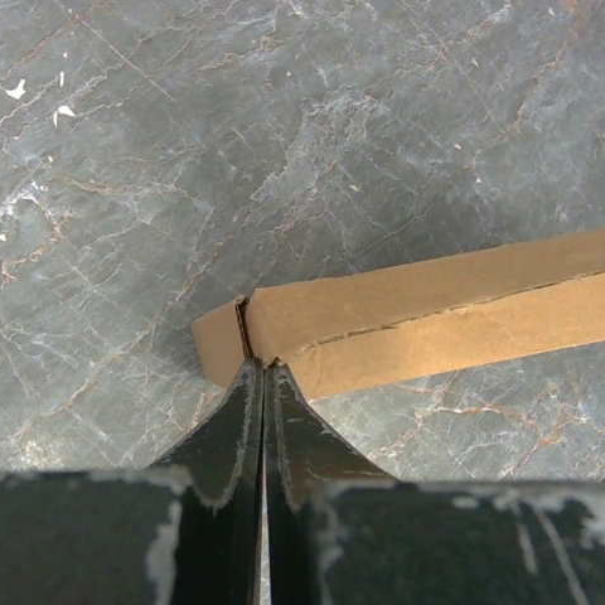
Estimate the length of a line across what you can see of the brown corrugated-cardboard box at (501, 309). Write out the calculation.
Real span: about 3.8 cm
Endpoints: (491, 250), (510, 358)
Span in pixels = sqrt((510 - 491)^2 + (358 - 250)^2) = 110 px
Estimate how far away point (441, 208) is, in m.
0.319
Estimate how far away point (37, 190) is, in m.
0.269
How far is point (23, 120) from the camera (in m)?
0.271
